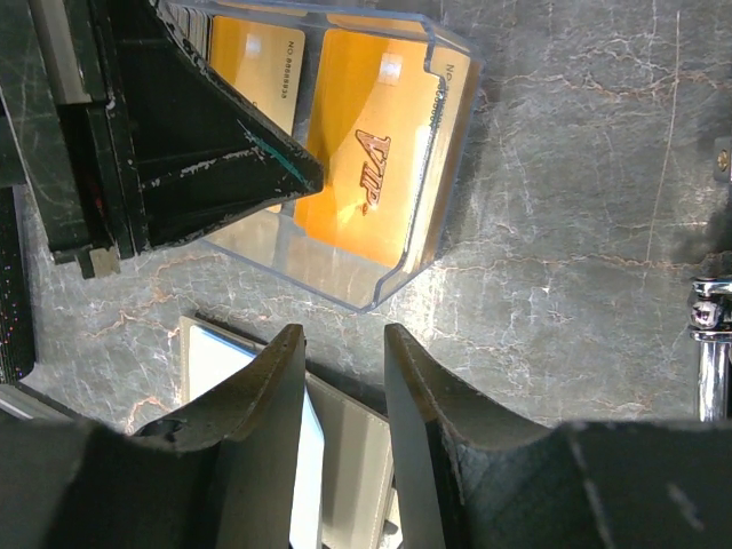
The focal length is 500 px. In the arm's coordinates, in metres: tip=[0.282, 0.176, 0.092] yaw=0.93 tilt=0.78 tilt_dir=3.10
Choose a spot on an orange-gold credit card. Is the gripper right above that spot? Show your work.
Orange-gold credit card: pixel (373, 113)
Going straight down, the gripper lands at: (440, 270)
Error right in the image: about -0.022 m
Error up in the image: about 0.067 m
Image right, in the arm's axes = (cos(yaw), sin(yaw)) = (cos(0.93), sin(0.93)) = (0.598, 0.802)
Image up, in the arm's axes = (-sin(yaw), cos(yaw)) = (-0.802, 0.598)
Move = error right * image right + error up * image up = -0.022 * (0.598, 0.802) + 0.067 * (-0.802, 0.598) = (-0.067, 0.022) m
New position = tip + move = (0.282, 0.176) + (-0.067, 0.022) = (0.215, 0.198) m
Length of the move = sqrt((-0.067)^2 + 0.022^2) = 0.071 m
Lined up (within 0.02 m)? 0.071 >= 0.02, so no
